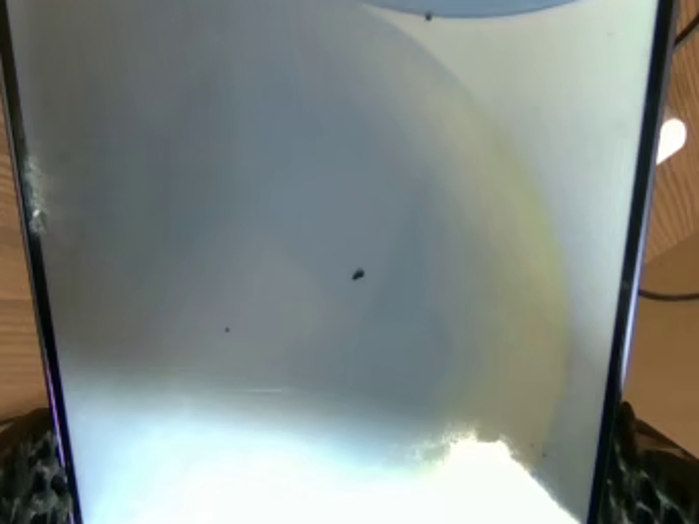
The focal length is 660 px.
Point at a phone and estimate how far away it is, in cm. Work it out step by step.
Pixel: (329, 194)
Opposite edges: (23, 212), (649, 212)
Size in the image = 649 - 23 = 626 px
Actual size ~ 7.4 cm
Depth = focal length * actual size / size in the image = 660 * 7.4 / 626 = 7.8 cm
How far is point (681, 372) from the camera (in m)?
0.710
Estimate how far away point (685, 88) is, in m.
0.424
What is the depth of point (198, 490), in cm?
8.9
